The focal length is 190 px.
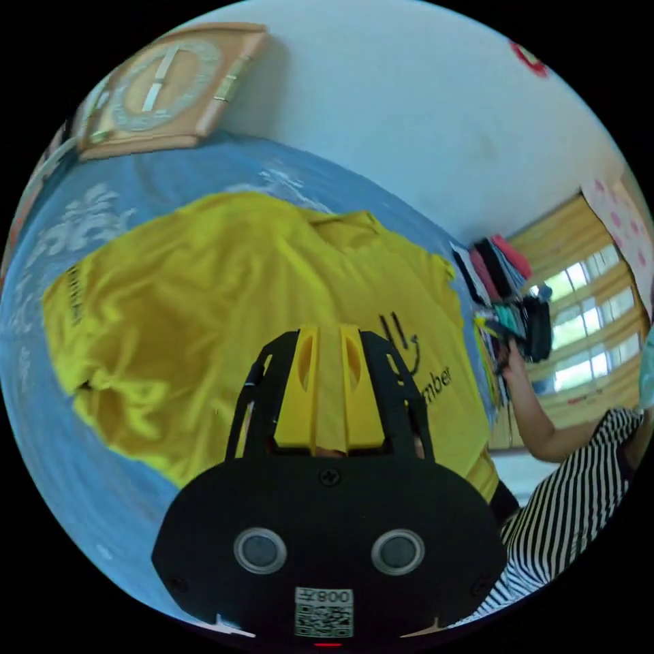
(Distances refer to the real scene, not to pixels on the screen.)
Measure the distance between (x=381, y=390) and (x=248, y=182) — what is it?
0.478m

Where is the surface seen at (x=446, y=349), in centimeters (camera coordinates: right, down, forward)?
(31.3, 4.6, 45.9)

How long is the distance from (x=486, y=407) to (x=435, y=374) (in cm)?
49.8

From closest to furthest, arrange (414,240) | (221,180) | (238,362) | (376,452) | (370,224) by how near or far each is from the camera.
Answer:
1. (376,452)
2. (238,362)
3. (221,180)
4. (370,224)
5. (414,240)

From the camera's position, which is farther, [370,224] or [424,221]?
[424,221]

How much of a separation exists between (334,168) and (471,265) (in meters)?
1.139

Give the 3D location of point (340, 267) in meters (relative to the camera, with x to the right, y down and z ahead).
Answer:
(0.018, -0.120, 0.341)

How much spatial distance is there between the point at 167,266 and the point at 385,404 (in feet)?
0.925

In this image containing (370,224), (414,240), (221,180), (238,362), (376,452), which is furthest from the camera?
(414,240)

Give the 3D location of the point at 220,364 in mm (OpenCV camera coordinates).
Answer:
(-123, 35, 192)

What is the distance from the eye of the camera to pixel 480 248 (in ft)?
3.707

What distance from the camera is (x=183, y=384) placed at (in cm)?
16.1

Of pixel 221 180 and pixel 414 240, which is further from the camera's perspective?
pixel 414 240

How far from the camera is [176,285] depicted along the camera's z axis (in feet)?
0.611

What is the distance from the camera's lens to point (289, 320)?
0.258m

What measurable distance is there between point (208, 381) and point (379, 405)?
0.186 metres

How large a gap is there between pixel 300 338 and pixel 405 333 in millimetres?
329

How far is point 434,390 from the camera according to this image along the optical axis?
380 millimetres

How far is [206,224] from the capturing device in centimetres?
22.7

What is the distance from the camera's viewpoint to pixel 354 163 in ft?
1.991

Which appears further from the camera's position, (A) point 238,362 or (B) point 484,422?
(B) point 484,422

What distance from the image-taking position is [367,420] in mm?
68

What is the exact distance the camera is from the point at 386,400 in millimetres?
75
